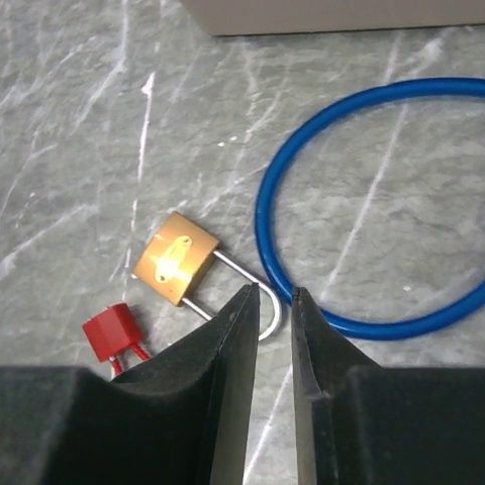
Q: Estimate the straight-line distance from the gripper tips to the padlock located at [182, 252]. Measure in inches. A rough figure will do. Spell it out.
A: seven inches
